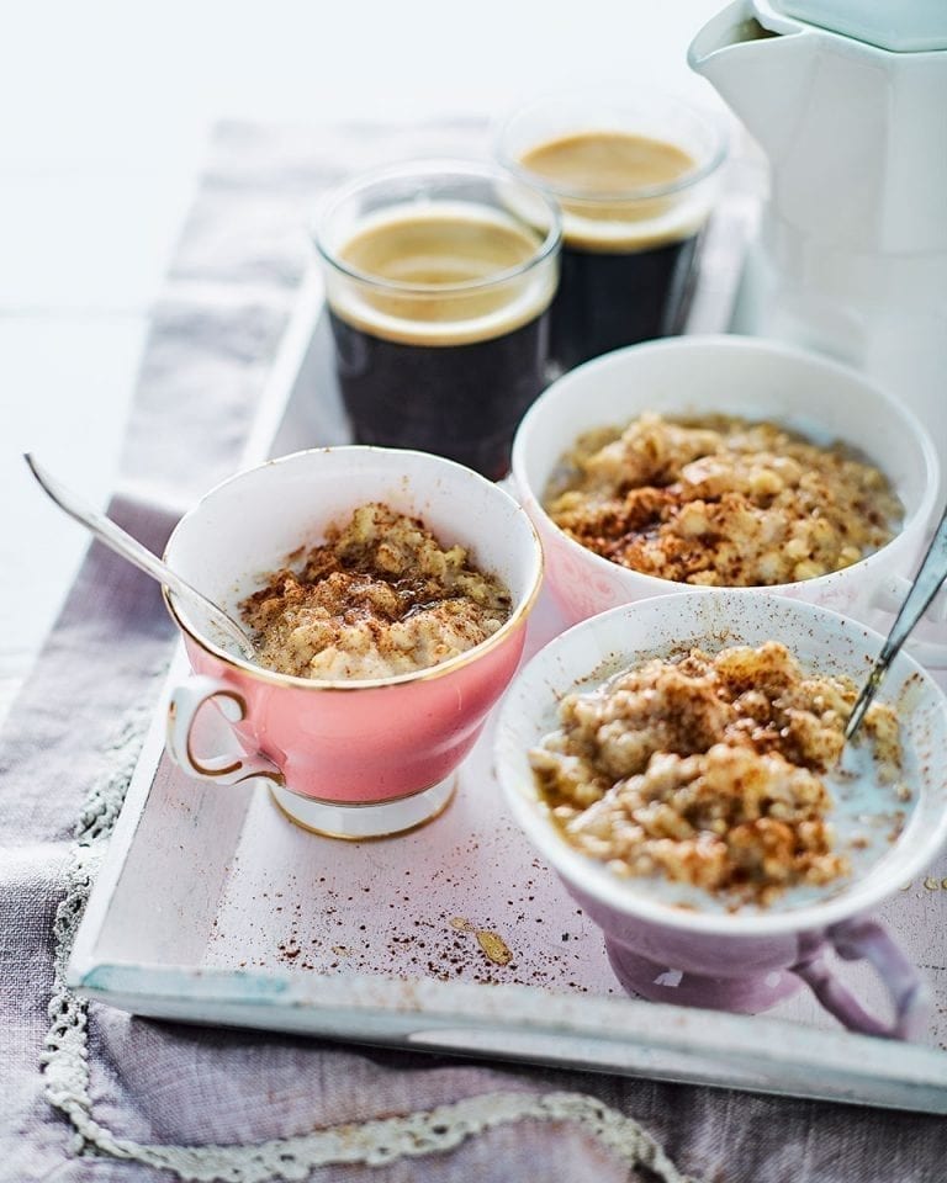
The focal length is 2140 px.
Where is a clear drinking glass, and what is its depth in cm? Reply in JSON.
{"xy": [439, 304], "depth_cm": 62.1}
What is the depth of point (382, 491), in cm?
55.2
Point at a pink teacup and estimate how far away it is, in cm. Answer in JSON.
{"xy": [343, 721], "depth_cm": 49.4}
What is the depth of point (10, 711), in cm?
59.3
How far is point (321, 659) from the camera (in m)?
0.499
